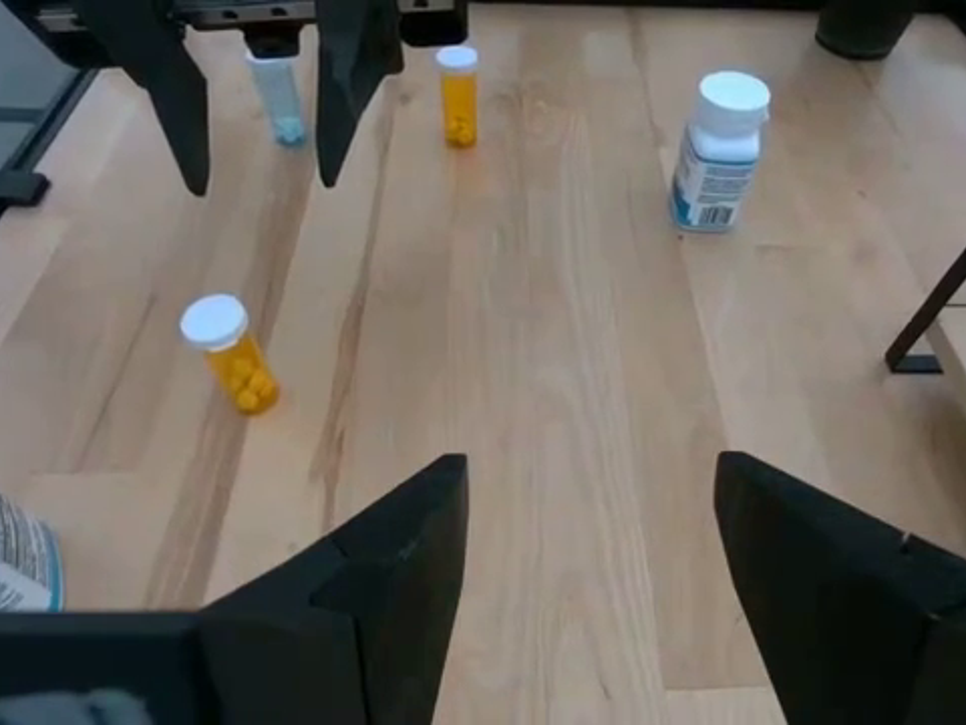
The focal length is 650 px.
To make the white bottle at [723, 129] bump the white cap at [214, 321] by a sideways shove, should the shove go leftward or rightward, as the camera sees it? leftward
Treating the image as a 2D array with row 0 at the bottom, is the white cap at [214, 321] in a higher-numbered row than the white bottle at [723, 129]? no
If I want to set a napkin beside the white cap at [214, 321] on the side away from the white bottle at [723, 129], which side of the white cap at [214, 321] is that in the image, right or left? left
